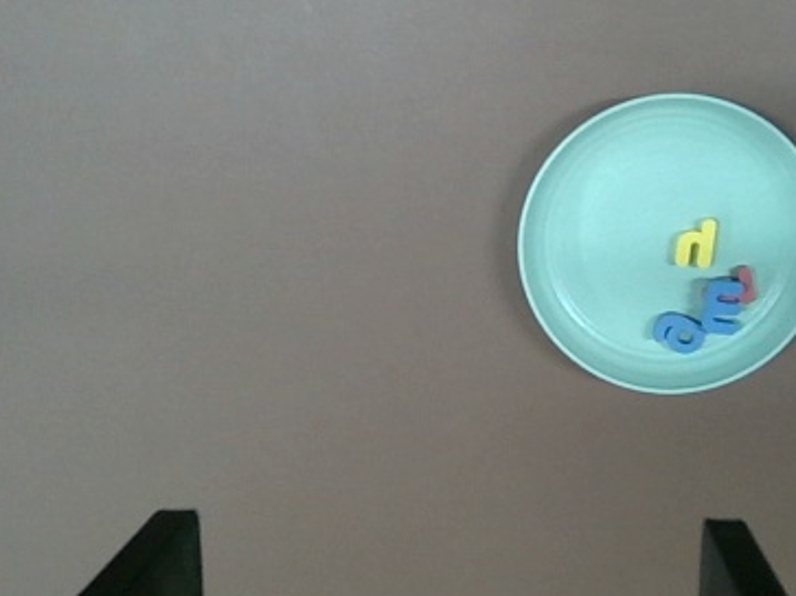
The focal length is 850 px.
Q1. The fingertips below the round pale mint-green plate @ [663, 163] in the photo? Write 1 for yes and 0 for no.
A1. 1

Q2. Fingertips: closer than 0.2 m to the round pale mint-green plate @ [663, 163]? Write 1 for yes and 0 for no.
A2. 0

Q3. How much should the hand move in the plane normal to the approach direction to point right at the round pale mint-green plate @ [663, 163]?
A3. right 0.113 m / up 0.077 m

